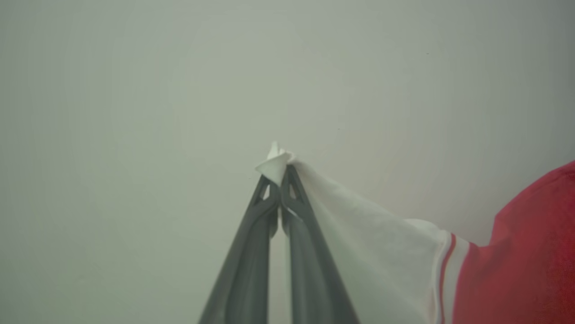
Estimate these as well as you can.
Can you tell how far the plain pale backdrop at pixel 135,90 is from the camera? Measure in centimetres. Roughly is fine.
39

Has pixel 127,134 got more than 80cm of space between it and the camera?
No

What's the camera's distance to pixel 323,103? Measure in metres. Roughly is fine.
0.39

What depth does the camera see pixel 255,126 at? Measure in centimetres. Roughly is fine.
38

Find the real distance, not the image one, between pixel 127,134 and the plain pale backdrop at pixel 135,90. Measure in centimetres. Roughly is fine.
8

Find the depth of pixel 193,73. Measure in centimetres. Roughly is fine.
40

